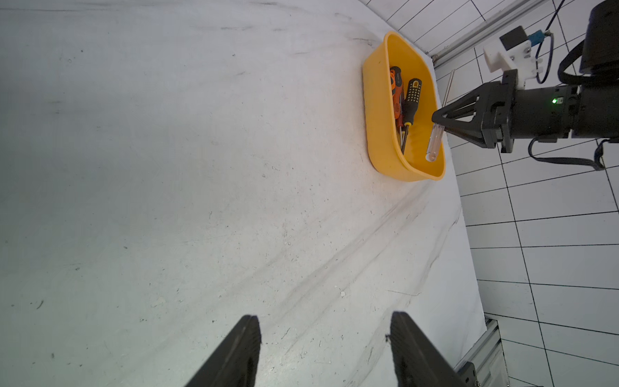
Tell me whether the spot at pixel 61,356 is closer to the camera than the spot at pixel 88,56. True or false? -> true
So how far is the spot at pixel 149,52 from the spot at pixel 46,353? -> 27.1 cm
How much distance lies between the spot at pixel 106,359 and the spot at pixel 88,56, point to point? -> 25.1 cm
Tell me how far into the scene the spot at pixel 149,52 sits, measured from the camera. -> 26.9 cm
